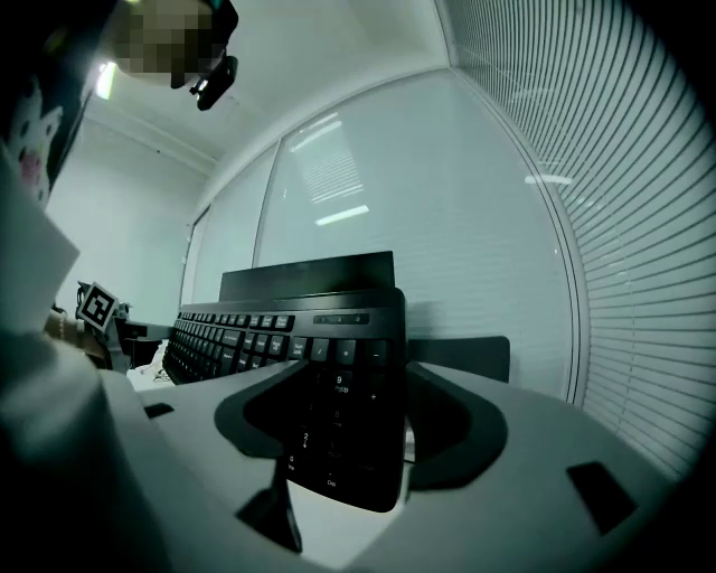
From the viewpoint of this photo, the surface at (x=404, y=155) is 56.2 cm away.
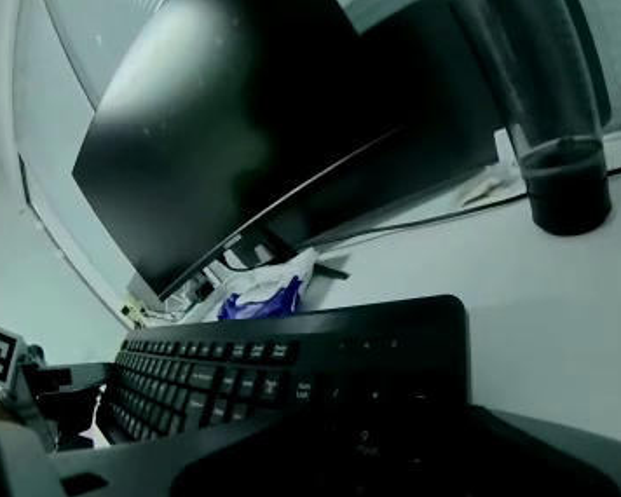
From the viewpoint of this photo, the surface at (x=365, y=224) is 44.5 cm away.
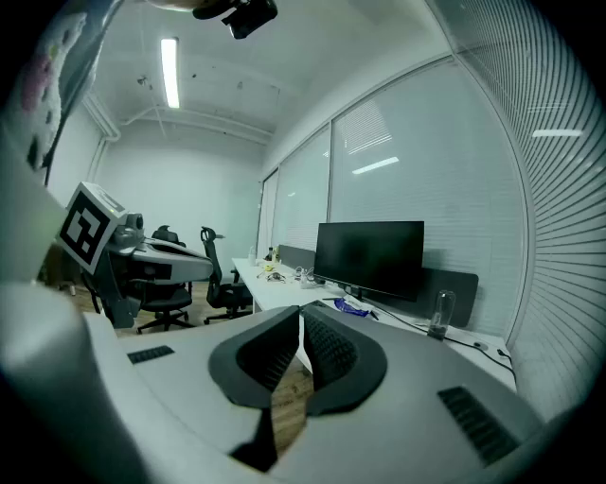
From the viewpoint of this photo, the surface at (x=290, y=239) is 183.4 cm away.
